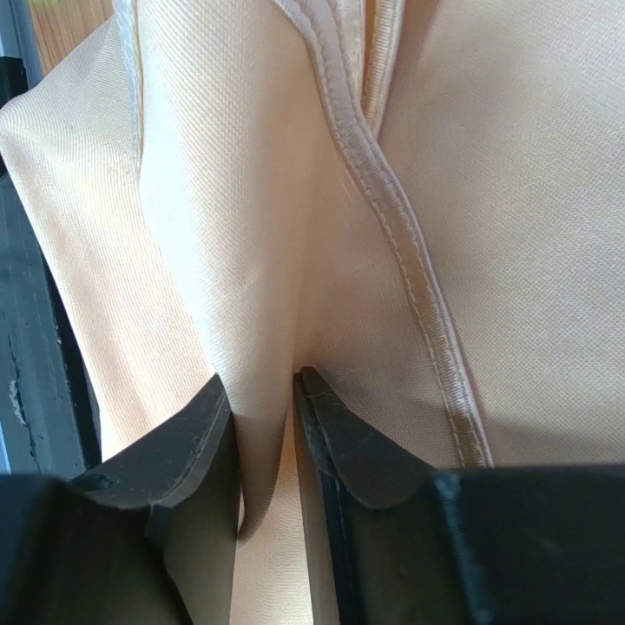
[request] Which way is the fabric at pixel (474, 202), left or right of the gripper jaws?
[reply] right
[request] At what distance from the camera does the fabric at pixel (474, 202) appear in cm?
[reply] 11.0
